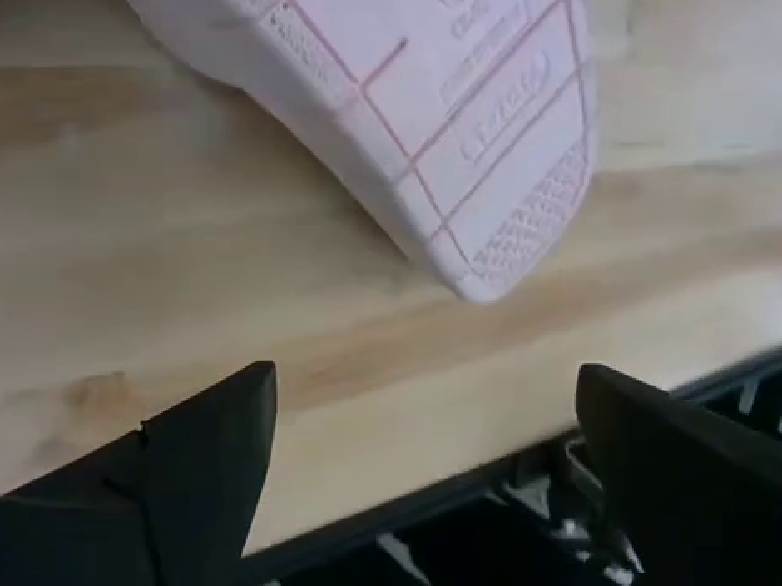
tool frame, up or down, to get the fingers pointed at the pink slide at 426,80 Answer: up
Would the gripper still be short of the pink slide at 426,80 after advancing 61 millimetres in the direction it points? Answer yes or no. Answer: no
